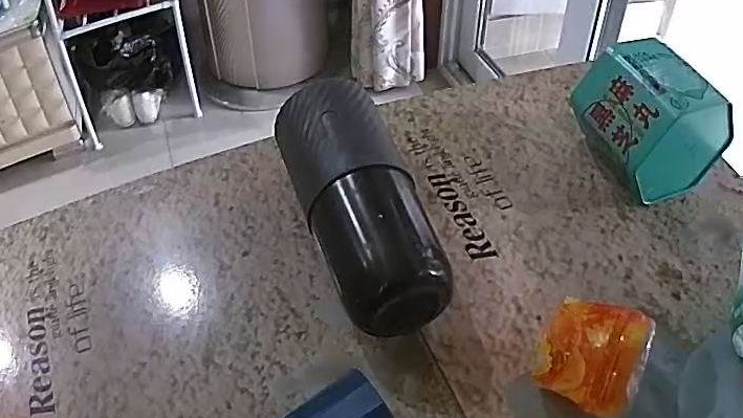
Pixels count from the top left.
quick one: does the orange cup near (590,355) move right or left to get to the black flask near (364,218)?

Left

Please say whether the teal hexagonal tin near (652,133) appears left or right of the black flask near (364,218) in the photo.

Right

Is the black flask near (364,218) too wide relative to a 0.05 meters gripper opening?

Yes

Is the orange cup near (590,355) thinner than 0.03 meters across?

No

